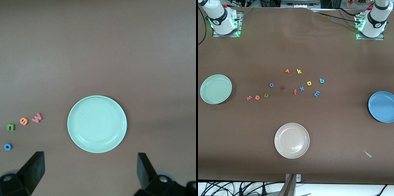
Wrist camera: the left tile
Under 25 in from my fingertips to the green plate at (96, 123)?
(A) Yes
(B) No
A

